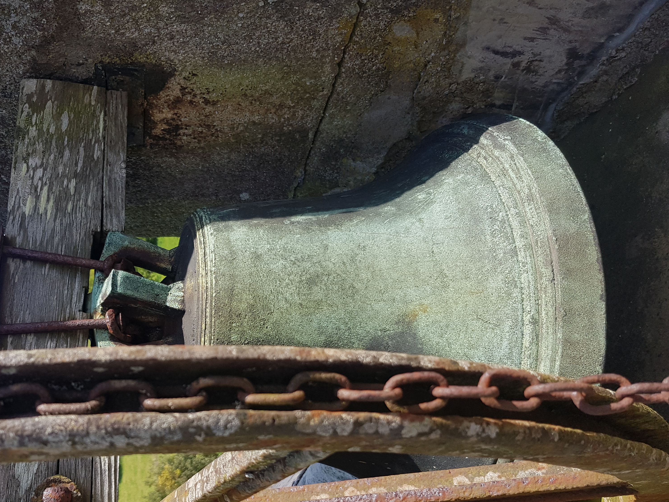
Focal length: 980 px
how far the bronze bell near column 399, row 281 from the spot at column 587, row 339 Around 16.7 cm.
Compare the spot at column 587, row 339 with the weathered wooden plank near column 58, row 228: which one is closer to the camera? Looks like the spot at column 587, row 339.
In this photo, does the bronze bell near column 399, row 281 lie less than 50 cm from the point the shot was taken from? no
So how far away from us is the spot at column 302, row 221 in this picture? 92.6 cm from the camera.
